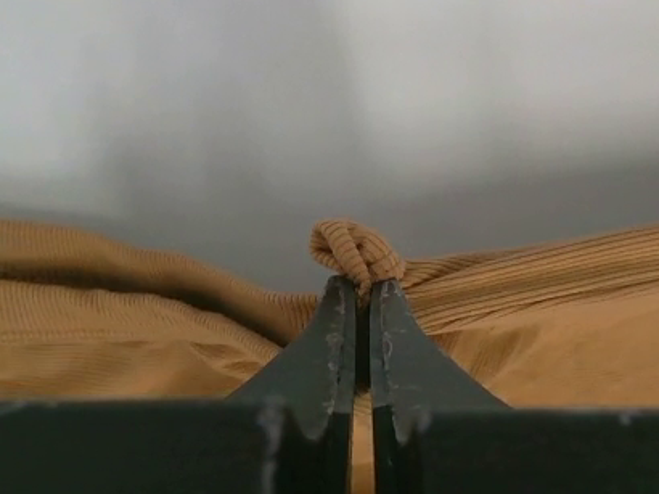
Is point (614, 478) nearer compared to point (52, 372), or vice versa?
point (614, 478)

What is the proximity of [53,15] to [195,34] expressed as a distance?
4.0 cm

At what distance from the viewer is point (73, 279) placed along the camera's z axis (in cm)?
19.7

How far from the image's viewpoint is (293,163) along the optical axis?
20.2cm

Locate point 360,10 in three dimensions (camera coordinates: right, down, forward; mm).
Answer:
(10, -74, 193)

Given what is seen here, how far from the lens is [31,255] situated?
0.194m

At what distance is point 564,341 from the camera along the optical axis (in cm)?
19.9

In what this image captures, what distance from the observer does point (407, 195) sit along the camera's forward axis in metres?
0.208

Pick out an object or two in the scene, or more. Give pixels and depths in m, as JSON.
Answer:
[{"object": "ribbed mustard cloth", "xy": [356, 250], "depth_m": 0.140}, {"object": "fabric", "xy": [624, 311], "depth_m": 0.189}]

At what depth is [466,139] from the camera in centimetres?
20.5

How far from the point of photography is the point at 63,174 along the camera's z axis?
0.641ft

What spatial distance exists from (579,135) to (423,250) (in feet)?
0.218

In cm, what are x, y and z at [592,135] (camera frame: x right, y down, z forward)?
(9.1, -3.8, 20.9)

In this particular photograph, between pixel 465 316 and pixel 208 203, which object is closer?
pixel 465 316

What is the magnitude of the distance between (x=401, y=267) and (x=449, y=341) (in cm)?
4.4

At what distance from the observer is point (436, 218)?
8.32 inches

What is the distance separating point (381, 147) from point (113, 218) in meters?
0.088

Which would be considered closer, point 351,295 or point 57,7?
point 351,295
